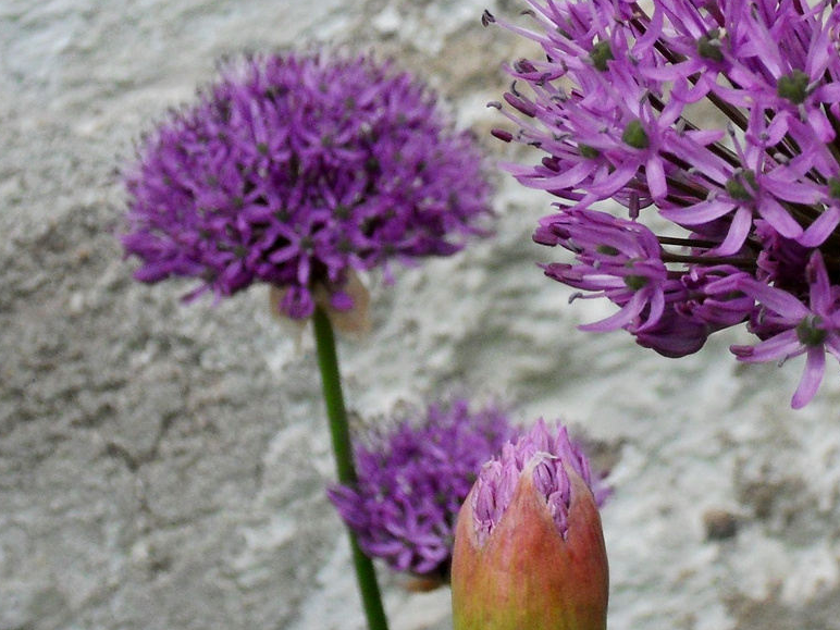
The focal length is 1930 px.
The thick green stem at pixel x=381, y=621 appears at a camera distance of 0.387 m.
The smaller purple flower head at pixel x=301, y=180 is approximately 0.073 m in width.
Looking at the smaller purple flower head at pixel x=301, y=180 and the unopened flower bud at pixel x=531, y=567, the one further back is the smaller purple flower head.
